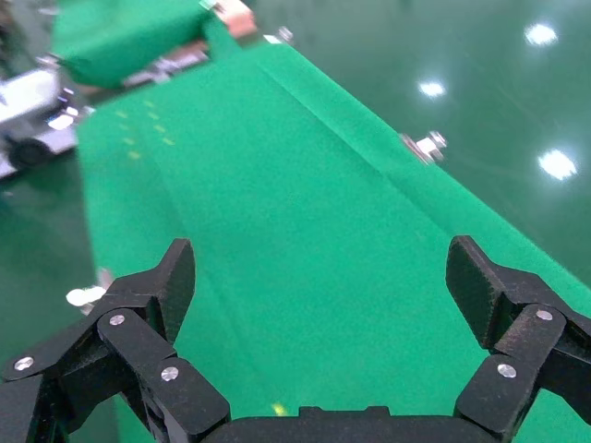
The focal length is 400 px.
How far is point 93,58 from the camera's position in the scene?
1.221 metres

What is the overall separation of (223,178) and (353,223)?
0.260 metres

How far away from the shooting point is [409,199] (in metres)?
0.591

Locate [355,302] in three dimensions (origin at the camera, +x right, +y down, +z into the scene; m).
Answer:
(0.075, 0.103, 0.510)

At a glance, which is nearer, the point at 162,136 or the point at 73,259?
the point at 162,136

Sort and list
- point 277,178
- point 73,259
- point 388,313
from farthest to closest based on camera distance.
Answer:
point 73,259
point 277,178
point 388,313

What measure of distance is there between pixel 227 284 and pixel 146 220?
0.722ft

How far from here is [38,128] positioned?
1.695 m

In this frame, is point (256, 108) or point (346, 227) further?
point (256, 108)

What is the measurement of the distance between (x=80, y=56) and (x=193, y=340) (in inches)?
41.99

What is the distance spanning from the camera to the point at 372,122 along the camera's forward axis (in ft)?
2.370

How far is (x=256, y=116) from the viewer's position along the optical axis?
815 millimetres

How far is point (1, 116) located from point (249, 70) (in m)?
1.290

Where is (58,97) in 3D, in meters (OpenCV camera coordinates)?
(-1.001, -0.525, 1.696)

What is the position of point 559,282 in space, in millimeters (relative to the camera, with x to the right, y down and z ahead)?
(306, 71, 463)

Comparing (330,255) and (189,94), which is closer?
(330,255)

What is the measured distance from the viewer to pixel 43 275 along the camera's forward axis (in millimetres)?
1358

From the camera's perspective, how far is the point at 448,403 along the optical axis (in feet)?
1.353

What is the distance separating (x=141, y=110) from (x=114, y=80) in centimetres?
45.7

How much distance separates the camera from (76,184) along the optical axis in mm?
1638

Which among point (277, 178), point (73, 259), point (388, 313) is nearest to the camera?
point (388, 313)

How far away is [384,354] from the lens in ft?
1.508

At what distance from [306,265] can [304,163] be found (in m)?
0.207
